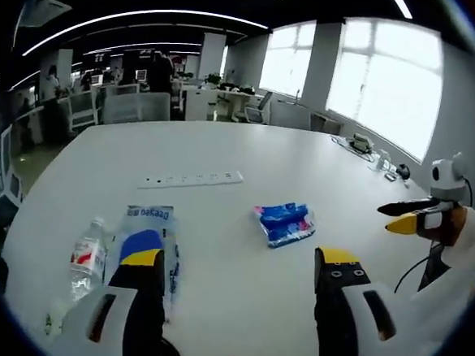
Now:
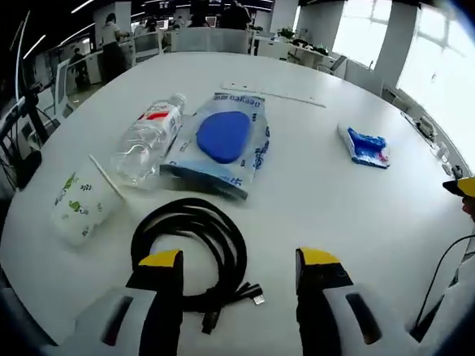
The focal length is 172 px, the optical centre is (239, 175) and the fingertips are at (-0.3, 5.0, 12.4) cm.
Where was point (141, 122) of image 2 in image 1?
[74, 266]
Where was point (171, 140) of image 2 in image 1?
[102, 273]
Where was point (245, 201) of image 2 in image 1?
[170, 323]
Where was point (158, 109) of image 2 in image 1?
[83, 248]
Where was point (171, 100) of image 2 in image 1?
[92, 229]
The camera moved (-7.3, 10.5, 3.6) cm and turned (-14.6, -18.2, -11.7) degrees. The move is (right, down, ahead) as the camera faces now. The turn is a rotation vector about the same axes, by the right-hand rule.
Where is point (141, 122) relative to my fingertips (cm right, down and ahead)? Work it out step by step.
In image 1: (74, 266)
Lens distortion: too large to triangulate
Depth by eye ≈ 18.1 cm
Right of the camera ≈ -12.2 cm
Down from the camera ≈ -6.6 cm
Offset = (right, down, depth) - fingertips = (-12.2, -6.6, 18.1) - (-0.3, 5.0, 12.4) = (-11.9, -11.6, 5.7) cm
Is that point where the fingertips would close? no
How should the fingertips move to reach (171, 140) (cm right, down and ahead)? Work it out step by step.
In image 1: (102, 273)
Lens distortion: too large to triangulate
Depth by eye ≈ 21.4 cm
Right of the camera ≈ -9.1 cm
Down from the camera ≈ -4.7 cm
Offset = (right, down, depth) - fingertips = (-9.1, -4.7, 21.4) - (-0.3, 5.0, 12.4) = (-8.8, -9.7, 9.0) cm
Is that point where the fingertips would close? no
